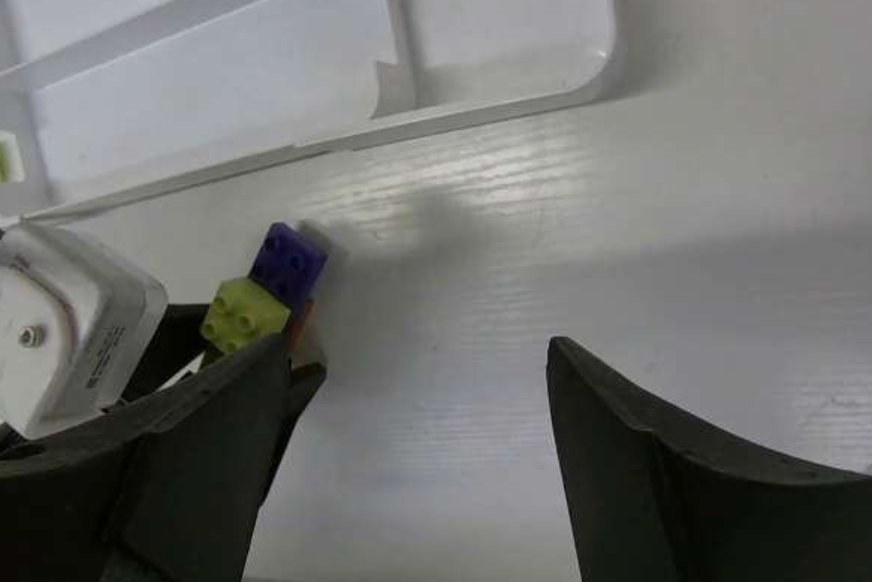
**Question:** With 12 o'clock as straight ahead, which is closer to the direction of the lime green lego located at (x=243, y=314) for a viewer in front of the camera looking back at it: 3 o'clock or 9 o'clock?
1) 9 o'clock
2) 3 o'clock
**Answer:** 2)

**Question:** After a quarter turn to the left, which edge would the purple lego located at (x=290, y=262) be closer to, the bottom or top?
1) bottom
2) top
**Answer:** 1)

